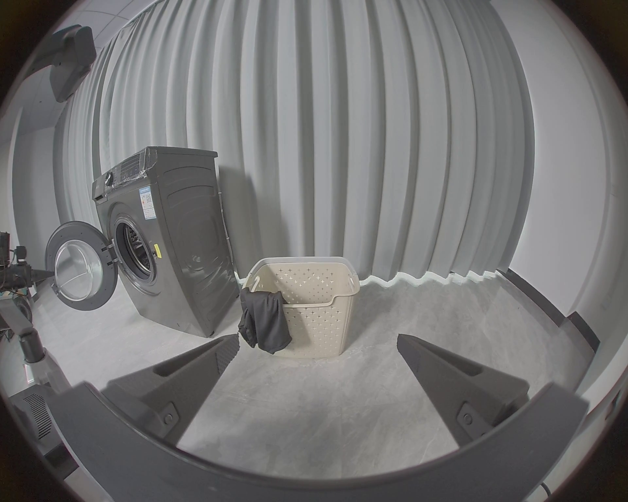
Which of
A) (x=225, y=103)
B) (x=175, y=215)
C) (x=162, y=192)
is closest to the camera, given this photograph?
(x=162, y=192)

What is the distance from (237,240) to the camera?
1038 mm

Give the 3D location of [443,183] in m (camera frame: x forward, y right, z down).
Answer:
(0.805, 0.748, -0.385)

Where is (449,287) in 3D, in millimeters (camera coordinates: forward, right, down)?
(1016, 976, 277)

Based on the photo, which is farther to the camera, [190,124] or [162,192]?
[190,124]

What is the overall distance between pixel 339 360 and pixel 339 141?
40.88 inches

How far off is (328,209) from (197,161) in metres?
0.693

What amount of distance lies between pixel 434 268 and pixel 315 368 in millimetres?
1074

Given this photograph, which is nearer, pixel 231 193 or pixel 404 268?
pixel 231 193

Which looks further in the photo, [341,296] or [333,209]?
[333,209]

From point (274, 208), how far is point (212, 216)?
14.90 inches

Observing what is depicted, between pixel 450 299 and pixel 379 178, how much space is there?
2.954 feet

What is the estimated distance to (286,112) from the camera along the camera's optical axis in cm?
74.9

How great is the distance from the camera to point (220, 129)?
76.1 cm

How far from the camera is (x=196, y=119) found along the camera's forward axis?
72.4 centimetres

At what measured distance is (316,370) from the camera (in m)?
0.585

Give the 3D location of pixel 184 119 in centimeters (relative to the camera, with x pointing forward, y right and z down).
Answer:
(76.5, -85.8, -86.2)

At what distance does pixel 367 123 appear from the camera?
2.415 ft

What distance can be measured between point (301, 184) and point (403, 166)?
571 millimetres

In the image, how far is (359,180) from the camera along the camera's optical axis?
2.902 ft

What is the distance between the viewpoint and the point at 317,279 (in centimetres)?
74.7

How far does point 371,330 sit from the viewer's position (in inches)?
29.96

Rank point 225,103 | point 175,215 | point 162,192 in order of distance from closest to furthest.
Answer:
point 162,192 → point 175,215 → point 225,103
